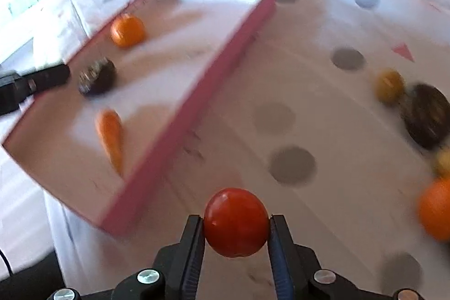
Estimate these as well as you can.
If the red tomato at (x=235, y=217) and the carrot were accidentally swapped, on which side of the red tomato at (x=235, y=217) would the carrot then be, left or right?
right

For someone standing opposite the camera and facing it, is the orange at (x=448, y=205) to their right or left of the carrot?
left

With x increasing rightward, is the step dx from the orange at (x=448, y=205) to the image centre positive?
no

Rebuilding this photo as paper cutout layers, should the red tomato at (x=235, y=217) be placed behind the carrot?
no

